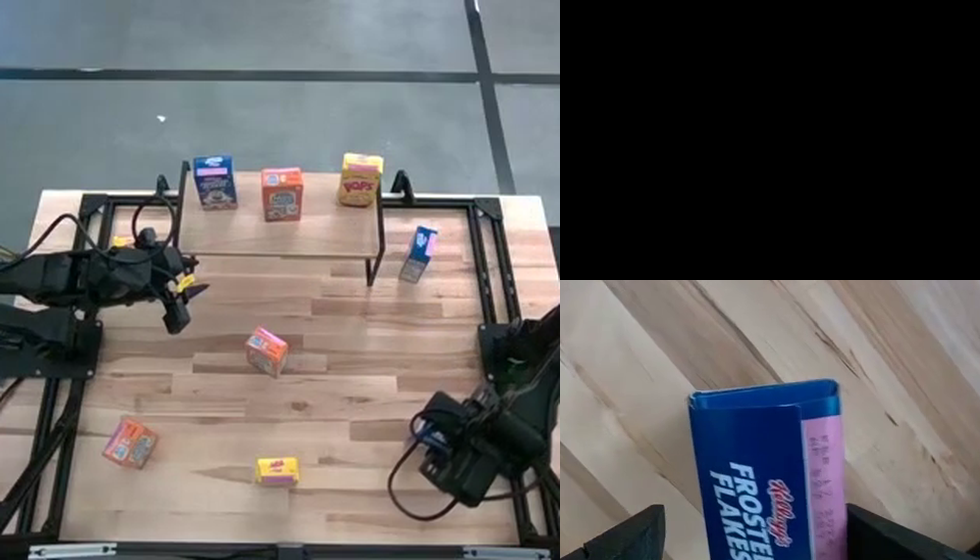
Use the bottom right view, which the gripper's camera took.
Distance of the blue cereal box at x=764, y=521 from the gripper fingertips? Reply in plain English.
The distance from the fingertips to the blue cereal box at x=764, y=521 is 1.8 cm.

